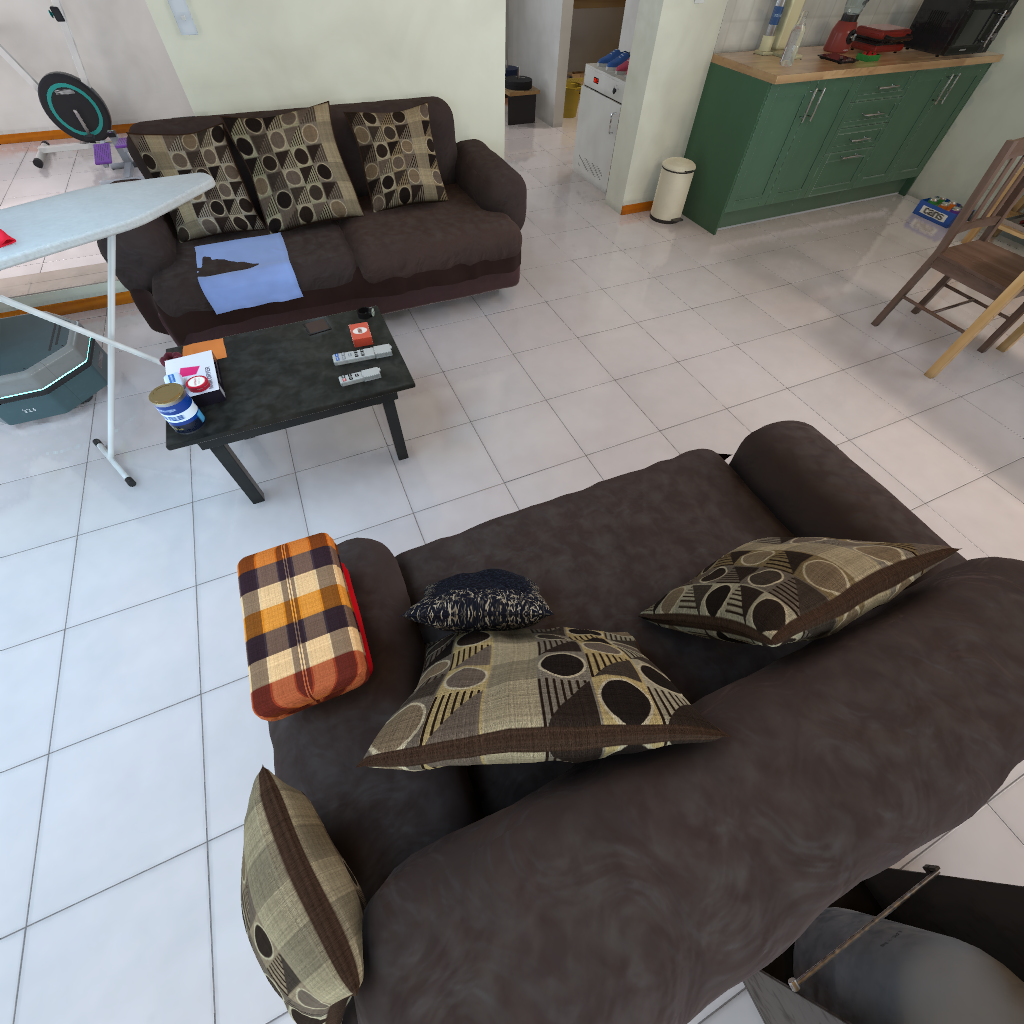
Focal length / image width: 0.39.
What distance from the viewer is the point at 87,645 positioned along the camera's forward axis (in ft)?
4.95

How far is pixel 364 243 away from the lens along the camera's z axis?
7.289 ft

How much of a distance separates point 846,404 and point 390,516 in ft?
7.95

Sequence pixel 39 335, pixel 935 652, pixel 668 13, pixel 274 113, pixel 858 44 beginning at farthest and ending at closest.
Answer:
pixel 858 44, pixel 668 13, pixel 274 113, pixel 39 335, pixel 935 652

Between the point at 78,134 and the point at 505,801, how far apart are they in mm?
6354

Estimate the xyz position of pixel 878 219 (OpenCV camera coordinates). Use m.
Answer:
(3.094, -2.469, 3.676)

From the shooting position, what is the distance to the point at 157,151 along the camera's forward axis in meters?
2.00

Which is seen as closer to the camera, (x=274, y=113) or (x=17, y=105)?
(x=274, y=113)

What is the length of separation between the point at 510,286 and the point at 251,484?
193.3cm

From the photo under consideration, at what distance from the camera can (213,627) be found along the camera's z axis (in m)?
1.55

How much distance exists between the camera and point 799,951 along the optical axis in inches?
39.39

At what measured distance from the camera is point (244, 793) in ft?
4.19

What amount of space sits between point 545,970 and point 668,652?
69.8 centimetres

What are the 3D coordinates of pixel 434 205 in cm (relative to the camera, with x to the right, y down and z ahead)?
(-44.5, -176.0, 250.1)

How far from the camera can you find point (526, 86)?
182.94 inches

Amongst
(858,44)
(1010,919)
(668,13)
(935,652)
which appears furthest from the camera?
(858,44)

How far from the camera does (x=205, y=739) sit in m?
1.35

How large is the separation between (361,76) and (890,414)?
3364mm

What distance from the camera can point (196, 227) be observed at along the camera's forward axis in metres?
2.17

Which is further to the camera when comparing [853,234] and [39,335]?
[853,234]

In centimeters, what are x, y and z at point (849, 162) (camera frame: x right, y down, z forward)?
(266.9, -276.4, 344.4)

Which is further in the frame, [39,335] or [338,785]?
[39,335]

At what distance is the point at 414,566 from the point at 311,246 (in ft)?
6.46
